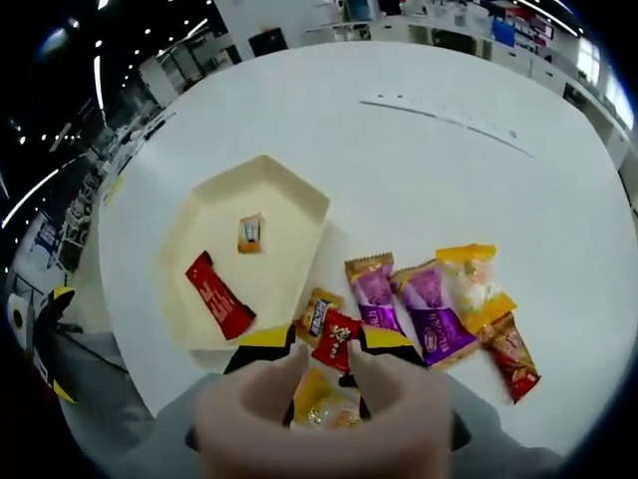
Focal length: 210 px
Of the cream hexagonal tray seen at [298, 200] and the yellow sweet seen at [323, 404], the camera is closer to the yellow sweet.
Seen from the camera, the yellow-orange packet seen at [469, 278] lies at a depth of 4.9 inches.
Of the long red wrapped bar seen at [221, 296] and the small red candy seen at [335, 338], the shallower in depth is the small red candy.
